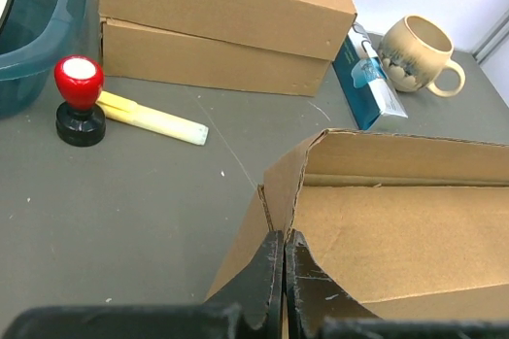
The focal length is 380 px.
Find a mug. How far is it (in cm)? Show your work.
Pixel: (415, 49)
Endpoints: (402, 18), (433, 93)
Size in the image = √((433 − 402)² + (93 − 18)²) = 81 px
Real size ≈ 12.0 cm
Distance = focal length × real size ÷ size in the image = 380 × 12.0 ÷ 81 = 56.3 cm
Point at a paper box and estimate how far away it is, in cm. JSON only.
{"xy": [431, 228], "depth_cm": 18.8}
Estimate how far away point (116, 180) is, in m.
0.340
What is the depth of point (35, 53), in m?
0.278
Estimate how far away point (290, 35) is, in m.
0.415
